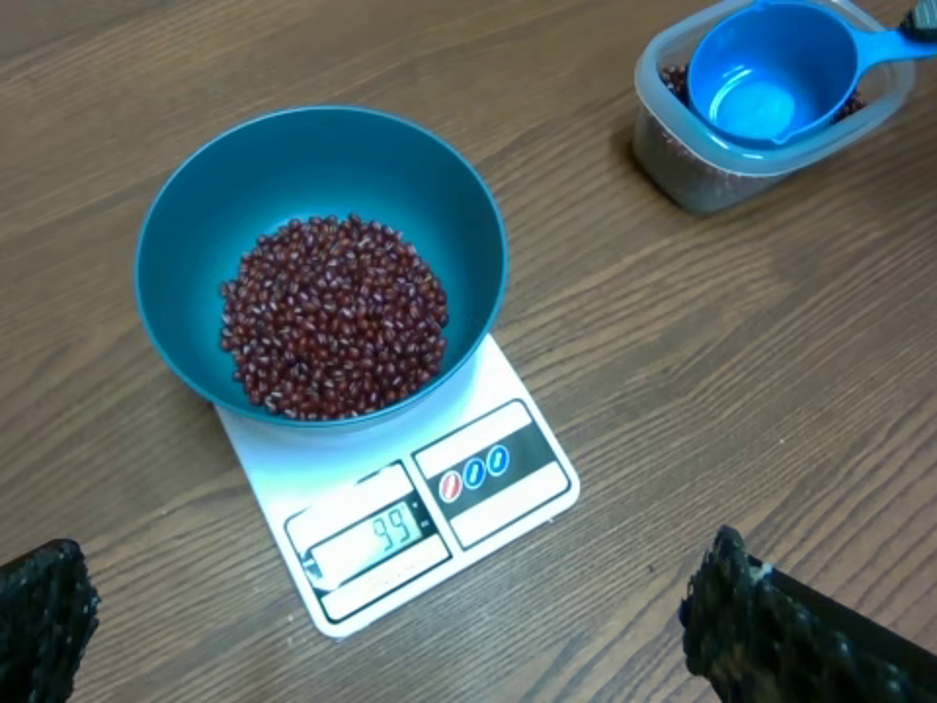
In this image, the blue bowl near (325, 159) sits on the gripper's left.
Measured at the fingertips, my distance to the display is 9.2 inches.
Getting the TCP in line with the container near (709, 172) takes 7.2 inches right and 0.1 inches up.
From the hand camera's perspective, the blue bowl near (325, 159) is offset from the gripper centerline by 0.6 inches up.
From the fingertips, the distance to the white scale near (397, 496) comes to 9.2 inches.
